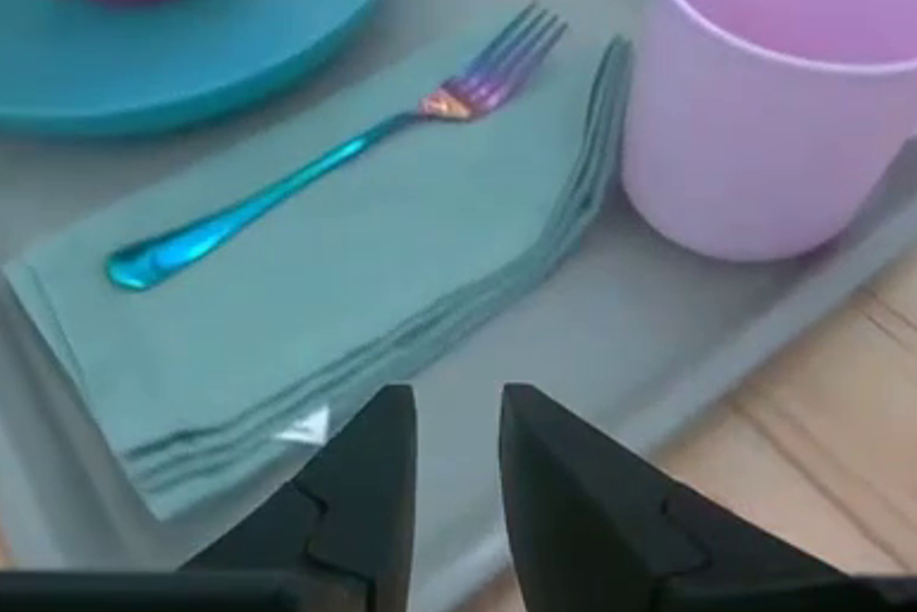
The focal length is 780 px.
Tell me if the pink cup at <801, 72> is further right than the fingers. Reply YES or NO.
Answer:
YES
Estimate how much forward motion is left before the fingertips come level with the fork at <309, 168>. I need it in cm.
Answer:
20.0 cm along the approach axis.
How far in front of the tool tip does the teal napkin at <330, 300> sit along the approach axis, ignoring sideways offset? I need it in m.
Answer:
Approx. 0.153 m.
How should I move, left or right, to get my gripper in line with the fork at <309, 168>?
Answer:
I'm going with left.
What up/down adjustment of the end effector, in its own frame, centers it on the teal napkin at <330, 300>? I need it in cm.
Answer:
Shift 4.5 cm down.
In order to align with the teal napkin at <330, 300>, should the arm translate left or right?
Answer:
Left, no doubt.
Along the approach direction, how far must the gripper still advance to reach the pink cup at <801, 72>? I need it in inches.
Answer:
4.2 in.
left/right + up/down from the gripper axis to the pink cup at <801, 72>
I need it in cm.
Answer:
Move 9.6 cm right and 3.6 cm up.
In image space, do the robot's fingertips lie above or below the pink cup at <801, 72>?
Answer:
The robot's fingertips appear below the pink cup at <801, 72> in the photo.
